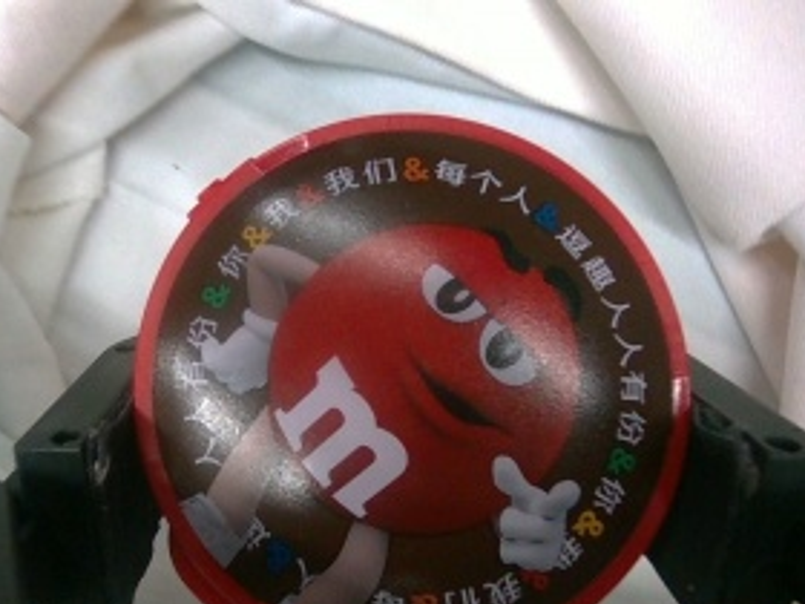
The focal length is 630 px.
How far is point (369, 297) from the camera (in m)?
0.077
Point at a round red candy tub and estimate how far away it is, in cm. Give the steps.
Position in the image: (412, 389)
Endpoints: (136, 392), (688, 392)
Apparent size = 688 - 136 = 552 px
Actual size ≈ 6.7 cm
Distance = focal length × actual size / apparent size = 630 × 6.7 / 552 = 7.6 cm
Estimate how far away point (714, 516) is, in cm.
7.0
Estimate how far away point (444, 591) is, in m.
0.075
